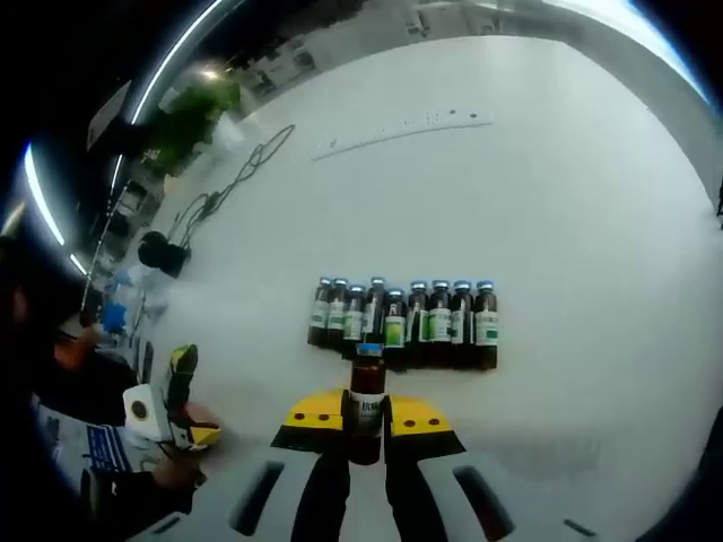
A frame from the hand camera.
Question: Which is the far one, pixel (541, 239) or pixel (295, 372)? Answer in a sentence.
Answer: Of pixel (541, 239) and pixel (295, 372), the one sitting further away is pixel (295, 372).

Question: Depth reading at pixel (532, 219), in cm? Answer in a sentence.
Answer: The distance from the camera to pixel (532, 219) is 18.6 cm.

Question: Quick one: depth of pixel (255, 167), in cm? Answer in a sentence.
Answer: The camera sees pixel (255, 167) at a depth of 44.9 cm.

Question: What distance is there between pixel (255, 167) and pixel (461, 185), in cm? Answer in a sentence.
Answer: The Euclidean distance from pixel (255, 167) to pixel (461, 185) measures 44.8 cm.

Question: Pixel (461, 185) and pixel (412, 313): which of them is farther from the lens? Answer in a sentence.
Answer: Of pixel (461, 185) and pixel (412, 313), the more remote from the camera is pixel (461, 185).

